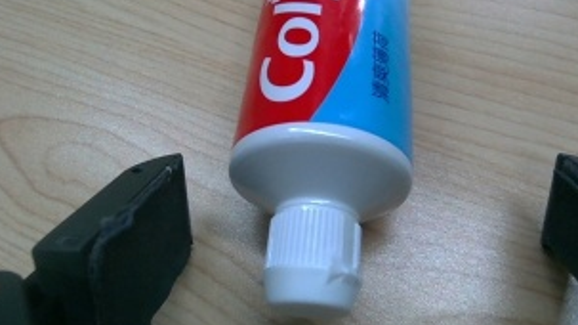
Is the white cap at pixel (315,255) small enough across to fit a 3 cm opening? Yes.
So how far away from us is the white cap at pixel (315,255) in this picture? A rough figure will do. Depth: 7 cm.
